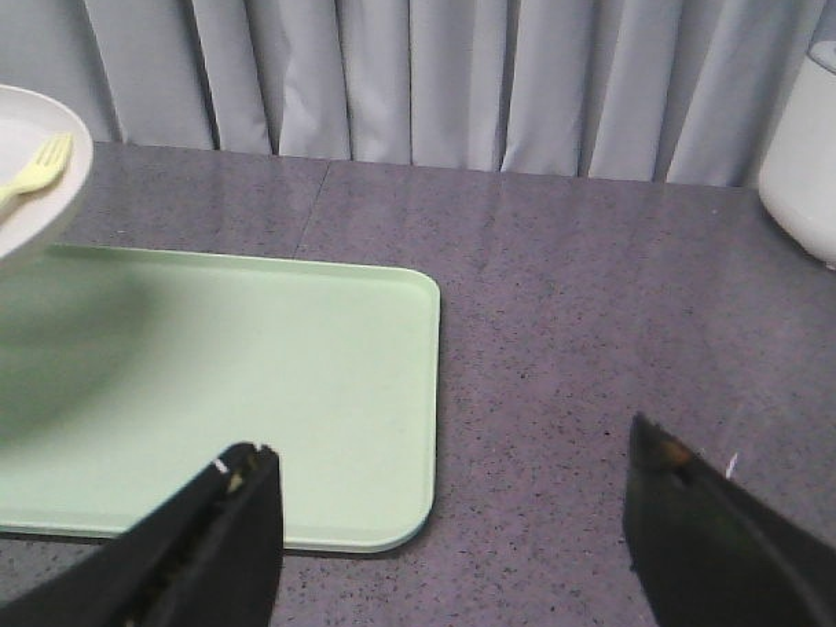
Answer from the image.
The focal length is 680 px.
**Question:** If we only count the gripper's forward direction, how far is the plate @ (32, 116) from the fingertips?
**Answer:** 35.3 centimetres

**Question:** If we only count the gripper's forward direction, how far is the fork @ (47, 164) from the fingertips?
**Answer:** 30.6 centimetres

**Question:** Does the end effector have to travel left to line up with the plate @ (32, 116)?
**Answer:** Yes

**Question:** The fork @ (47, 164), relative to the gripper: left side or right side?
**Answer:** Left

